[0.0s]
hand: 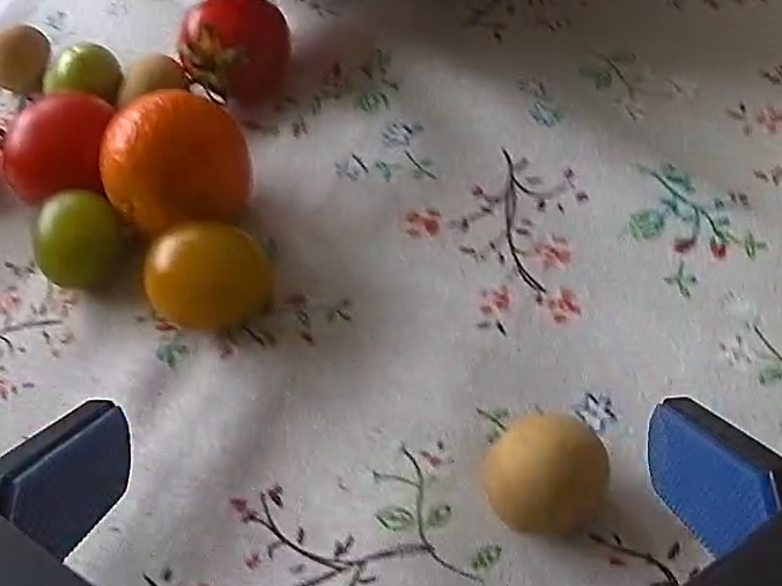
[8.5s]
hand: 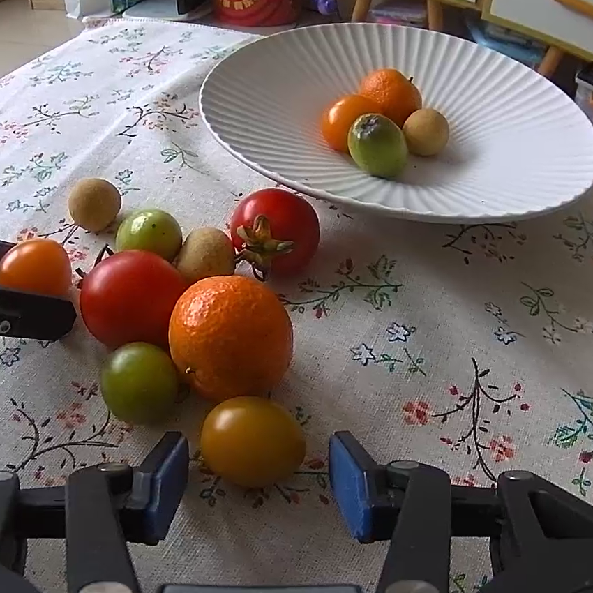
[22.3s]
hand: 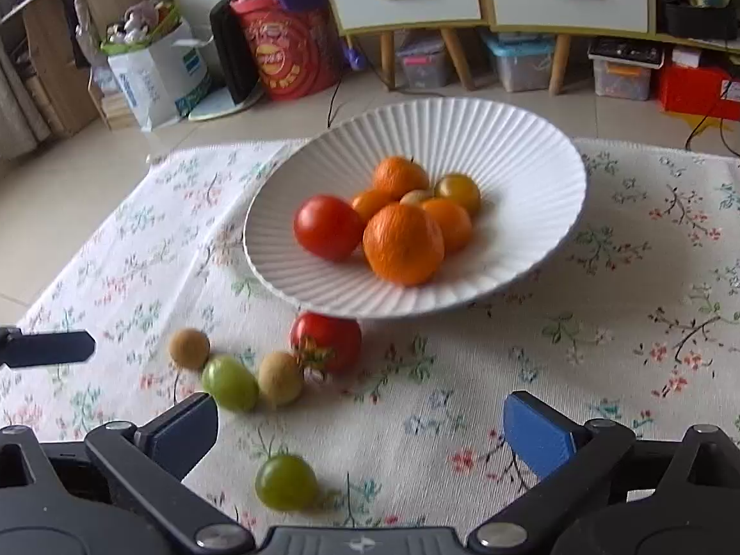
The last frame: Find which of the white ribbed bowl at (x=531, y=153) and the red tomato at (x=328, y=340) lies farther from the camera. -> The white ribbed bowl.
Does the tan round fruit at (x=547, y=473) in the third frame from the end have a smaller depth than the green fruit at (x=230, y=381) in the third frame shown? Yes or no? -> Yes.
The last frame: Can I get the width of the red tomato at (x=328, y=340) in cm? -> 3.6 cm.
